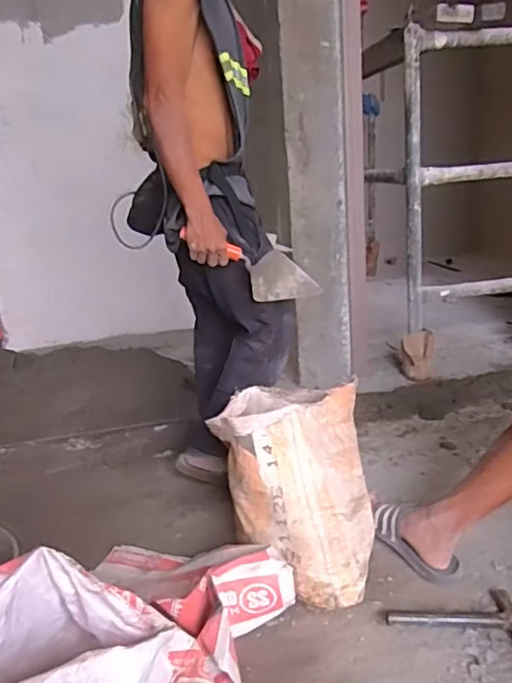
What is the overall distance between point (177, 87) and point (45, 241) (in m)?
1.624

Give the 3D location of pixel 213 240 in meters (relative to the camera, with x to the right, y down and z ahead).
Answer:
(-0.087, -0.211, 1.223)

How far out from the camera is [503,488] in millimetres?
1148

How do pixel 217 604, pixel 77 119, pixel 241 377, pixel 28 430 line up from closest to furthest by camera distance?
pixel 217 604 → pixel 241 377 → pixel 28 430 → pixel 77 119

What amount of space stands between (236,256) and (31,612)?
0.758m

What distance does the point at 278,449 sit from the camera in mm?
1156

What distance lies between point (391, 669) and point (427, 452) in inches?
28.90

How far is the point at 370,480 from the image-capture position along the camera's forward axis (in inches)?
58.32

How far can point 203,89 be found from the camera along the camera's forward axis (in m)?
1.211

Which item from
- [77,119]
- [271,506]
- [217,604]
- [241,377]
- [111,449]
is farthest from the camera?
[77,119]

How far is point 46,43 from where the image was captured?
230.2cm

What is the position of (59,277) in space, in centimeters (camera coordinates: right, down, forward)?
(-88.7, -28.7, 265.7)

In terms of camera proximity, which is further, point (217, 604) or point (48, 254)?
point (48, 254)

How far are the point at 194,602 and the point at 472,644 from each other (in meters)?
0.492

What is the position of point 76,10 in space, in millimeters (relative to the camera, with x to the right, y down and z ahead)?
(-694, -1284, 2307)

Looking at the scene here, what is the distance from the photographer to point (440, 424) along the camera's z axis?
1781 mm

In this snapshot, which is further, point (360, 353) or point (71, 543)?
point (360, 353)

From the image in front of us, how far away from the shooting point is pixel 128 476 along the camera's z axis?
1.763 m

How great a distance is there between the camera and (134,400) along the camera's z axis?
7.261 feet

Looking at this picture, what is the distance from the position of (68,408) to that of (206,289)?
101.0cm

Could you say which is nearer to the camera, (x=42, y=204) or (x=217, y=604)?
(x=217, y=604)

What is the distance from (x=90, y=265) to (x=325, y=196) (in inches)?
48.37

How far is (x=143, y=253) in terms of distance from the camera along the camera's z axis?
8.814 feet
